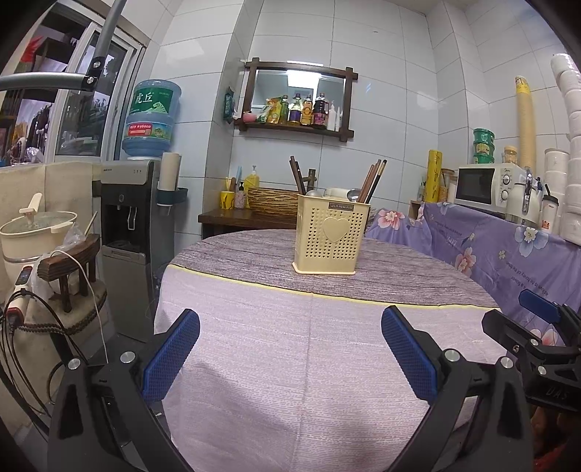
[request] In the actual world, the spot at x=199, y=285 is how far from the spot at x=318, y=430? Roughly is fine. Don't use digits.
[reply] Twenty-nine centimetres
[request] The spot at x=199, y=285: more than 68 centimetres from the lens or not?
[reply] No
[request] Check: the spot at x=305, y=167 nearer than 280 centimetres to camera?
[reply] Yes
